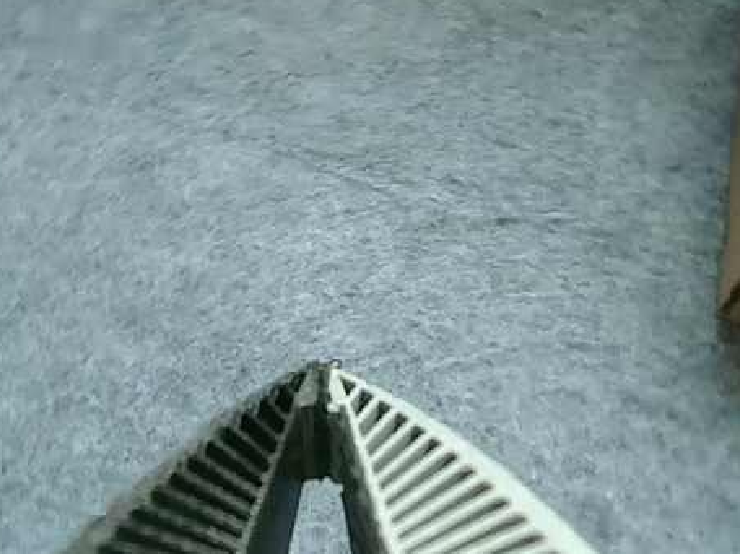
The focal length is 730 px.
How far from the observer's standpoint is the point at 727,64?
0.860 feet

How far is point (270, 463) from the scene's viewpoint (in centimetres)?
10.6

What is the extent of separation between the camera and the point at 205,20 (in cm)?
29.7

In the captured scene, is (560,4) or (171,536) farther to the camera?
(560,4)

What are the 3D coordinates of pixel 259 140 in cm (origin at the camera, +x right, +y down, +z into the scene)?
(-4.0, -4.9, 26.4)

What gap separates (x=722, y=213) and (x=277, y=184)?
145mm

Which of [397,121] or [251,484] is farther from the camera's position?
[397,121]

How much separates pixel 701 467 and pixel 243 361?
0.428 feet

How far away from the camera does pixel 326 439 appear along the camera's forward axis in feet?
0.394

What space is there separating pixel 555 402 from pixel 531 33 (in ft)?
0.478

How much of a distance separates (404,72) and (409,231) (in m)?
0.071

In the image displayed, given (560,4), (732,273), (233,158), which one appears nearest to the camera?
(732,273)

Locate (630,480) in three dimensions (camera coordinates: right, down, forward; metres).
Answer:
(0.068, 0.053, 0.194)

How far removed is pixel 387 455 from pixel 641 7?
0.778ft

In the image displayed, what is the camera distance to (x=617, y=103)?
0.257 metres

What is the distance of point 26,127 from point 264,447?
0.217 meters

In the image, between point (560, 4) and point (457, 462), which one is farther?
point (560, 4)

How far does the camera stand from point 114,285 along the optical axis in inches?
9.45

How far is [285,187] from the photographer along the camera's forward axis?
0.828ft

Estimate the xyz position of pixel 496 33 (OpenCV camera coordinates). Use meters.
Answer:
(0.048, -0.093, 0.279)

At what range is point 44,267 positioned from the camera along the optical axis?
24.6cm

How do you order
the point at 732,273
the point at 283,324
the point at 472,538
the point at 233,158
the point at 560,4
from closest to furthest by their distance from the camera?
the point at 472,538
the point at 732,273
the point at 283,324
the point at 233,158
the point at 560,4

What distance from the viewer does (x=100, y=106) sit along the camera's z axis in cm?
27.9
